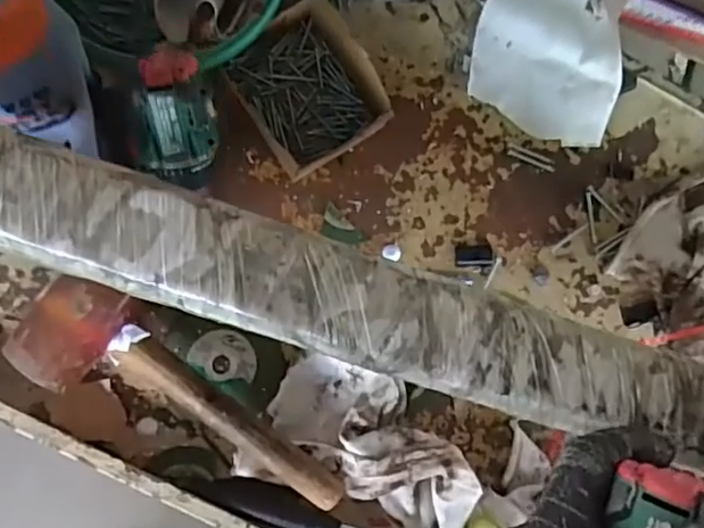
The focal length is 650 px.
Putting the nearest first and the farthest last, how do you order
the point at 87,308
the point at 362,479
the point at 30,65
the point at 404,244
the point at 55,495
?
1. the point at 30,65
2. the point at 87,308
3. the point at 362,479
4. the point at 404,244
5. the point at 55,495

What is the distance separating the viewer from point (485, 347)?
36.1 centimetres

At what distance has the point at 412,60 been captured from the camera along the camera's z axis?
0.62m

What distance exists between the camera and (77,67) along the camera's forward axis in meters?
0.42

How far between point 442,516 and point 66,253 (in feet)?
1.27

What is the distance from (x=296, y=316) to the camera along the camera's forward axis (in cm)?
35.0

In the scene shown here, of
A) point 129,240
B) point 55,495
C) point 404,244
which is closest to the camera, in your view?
point 129,240

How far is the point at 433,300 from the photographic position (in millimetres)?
361

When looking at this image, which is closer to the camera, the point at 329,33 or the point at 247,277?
the point at 247,277

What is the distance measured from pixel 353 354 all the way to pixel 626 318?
379 millimetres

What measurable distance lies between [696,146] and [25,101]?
0.60 meters

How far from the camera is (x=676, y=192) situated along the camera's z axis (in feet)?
2.09

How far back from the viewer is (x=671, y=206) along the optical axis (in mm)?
637

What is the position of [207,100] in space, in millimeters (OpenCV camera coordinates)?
(-108, -122, 481)

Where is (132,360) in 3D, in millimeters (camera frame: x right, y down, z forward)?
(-174, 76, 516)

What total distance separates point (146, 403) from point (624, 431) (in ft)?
1.28

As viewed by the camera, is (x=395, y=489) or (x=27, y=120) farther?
(x=395, y=489)

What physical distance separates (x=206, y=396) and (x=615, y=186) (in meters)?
0.43

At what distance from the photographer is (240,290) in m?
0.34

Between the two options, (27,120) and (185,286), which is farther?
(27,120)

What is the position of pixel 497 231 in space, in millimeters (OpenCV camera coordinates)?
(138, -31, 617)

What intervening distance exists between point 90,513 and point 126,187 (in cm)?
97.0

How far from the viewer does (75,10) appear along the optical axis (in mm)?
548
